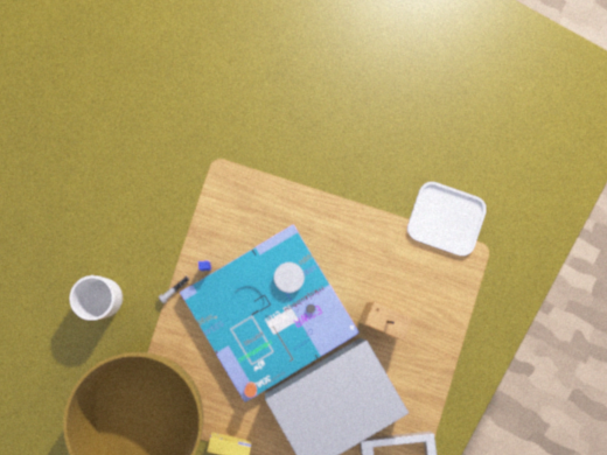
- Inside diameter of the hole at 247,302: 0.051 m
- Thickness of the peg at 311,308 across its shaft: 0.015 m
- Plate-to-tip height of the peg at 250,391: 0.036 m
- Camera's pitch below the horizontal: 83°
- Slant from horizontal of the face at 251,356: 0°
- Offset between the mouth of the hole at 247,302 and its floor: 0.005 m
